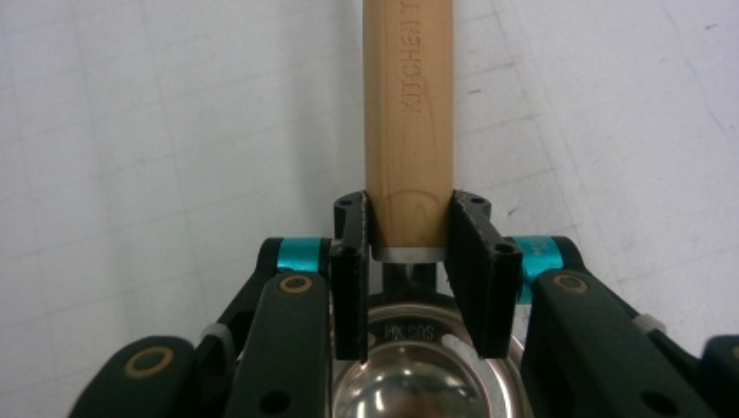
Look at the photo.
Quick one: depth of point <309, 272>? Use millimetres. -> 71 mm from the camera.
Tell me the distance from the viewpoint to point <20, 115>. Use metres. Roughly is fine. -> I'd say 0.13 m.
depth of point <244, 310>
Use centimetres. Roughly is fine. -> 7 cm.
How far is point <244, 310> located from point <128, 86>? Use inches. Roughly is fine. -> 4 in
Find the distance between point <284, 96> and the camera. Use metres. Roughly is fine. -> It's about 0.13 m away.
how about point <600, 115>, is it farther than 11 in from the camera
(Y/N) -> N.
